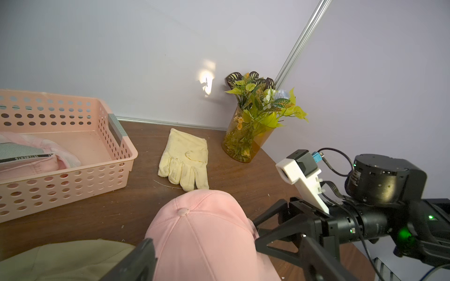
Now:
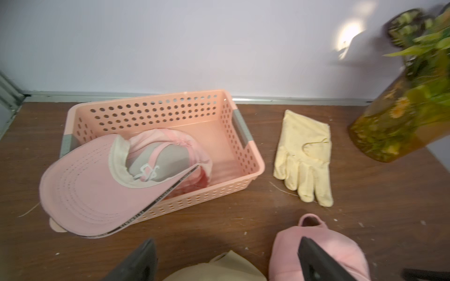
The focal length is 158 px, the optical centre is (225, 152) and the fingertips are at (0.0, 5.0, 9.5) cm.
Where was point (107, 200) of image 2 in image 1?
out of view
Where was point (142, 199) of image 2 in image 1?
out of view
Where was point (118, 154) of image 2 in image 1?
out of view
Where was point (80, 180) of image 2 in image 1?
out of view
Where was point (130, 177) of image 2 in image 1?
out of view
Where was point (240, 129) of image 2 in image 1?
[115, 129]
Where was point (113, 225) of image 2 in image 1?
out of view
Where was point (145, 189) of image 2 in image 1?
out of view
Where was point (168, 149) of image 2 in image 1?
[8, 146]
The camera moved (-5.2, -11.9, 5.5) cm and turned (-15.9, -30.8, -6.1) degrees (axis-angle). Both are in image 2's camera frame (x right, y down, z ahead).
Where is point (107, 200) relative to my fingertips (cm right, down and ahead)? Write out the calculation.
In image 1: out of view, so can't triangulate
Depth ~ 20.7 cm
Right of the camera ~ -15.5 cm
Down from the camera ~ 5.8 cm
Offset = (right, down, depth) - fingertips = (-15.5, 5.8, 20.7) - (0.0, 5.0, 9.5) = (-15.5, 0.8, 11.2) cm
Between the fingers? no
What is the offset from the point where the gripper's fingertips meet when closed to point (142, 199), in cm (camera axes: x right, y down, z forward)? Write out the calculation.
In image 1: out of view, so can't triangulate
Depth ~ 20.3 cm
Right of the camera ~ -10.6 cm
Down from the camera ~ 5.7 cm
Offset = (right, down, depth) - fingertips = (-10.6, 5.7, 20.3) - (0.0, 5.0, 9.5) = (-10.6, 0.7, 10.8) cm
Between the fingers? no
